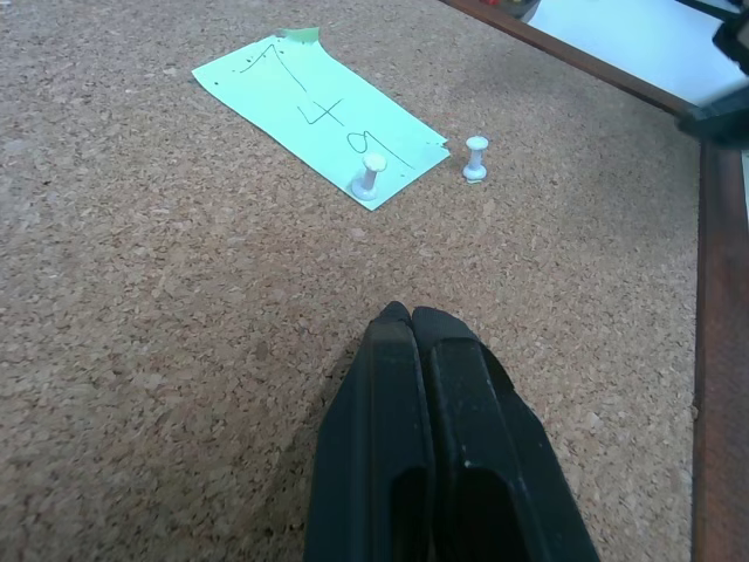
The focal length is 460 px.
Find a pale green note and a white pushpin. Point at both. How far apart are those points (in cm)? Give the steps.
Pale green note: pixel (282, 82), depth ≈ 15.5 cm
White pushpin: pixel (474, 172), depth ≈ 14.9 cm
Offset across the image ≈ 7.1 cm
Depth offset = 15.5 - 14.9 = 0.6 cm
Total distance = √(offset across the image² + depth offset²) = √(7.1² + 0.6²) = 7.1 cm
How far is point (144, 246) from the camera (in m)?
0.104
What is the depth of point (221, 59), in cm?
14.7
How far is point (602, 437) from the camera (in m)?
0.103
